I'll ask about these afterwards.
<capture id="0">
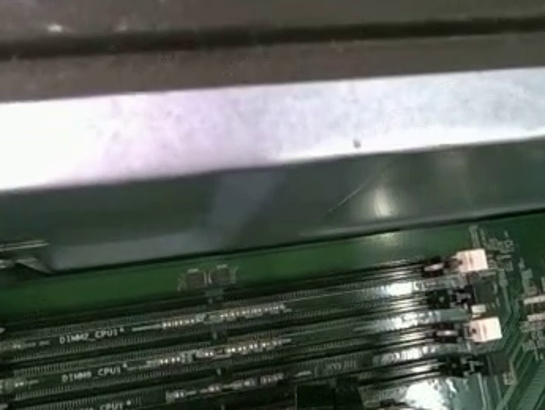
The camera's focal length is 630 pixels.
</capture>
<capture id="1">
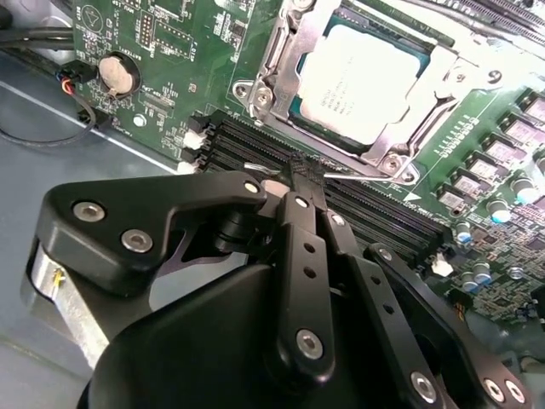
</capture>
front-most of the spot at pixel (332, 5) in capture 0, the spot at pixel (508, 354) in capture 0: spot at pixel (332, 5) in capture 0
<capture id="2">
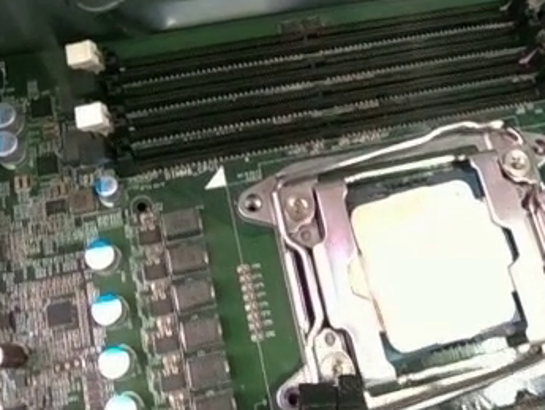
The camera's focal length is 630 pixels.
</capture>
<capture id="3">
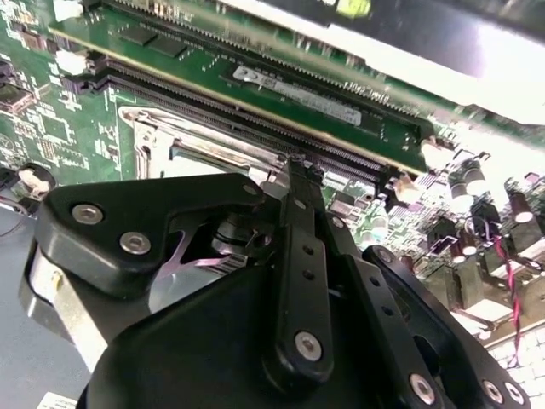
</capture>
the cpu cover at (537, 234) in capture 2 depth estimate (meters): 0.18
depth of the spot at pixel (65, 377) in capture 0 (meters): 0.18
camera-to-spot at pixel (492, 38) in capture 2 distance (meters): 0.20
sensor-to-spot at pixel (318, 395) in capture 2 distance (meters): 0.15
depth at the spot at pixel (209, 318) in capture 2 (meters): 0.17
